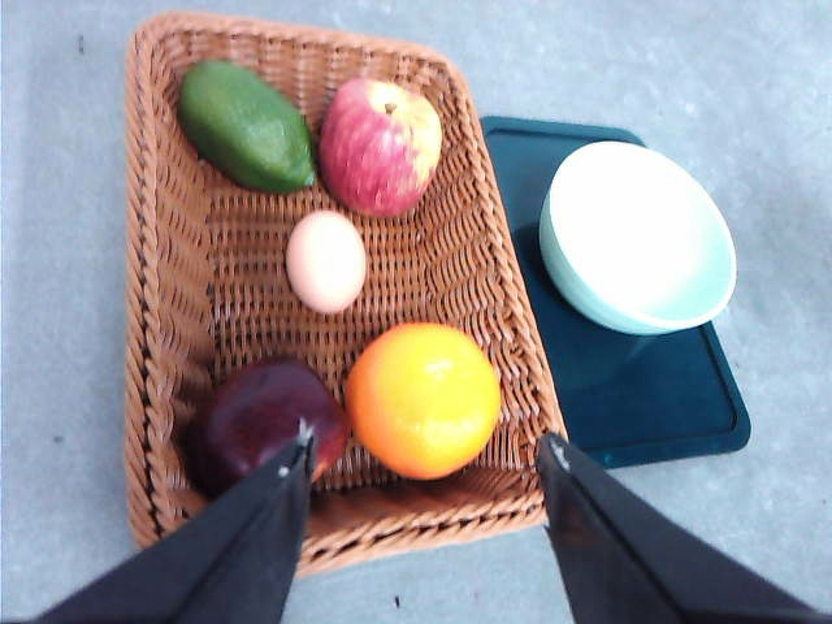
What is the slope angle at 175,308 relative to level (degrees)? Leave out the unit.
70
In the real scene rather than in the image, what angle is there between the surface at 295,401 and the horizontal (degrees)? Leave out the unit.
9
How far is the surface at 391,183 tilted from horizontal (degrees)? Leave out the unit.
71
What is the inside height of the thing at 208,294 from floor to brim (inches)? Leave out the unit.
2.2
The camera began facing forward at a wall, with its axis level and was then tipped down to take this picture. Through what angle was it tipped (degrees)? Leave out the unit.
60
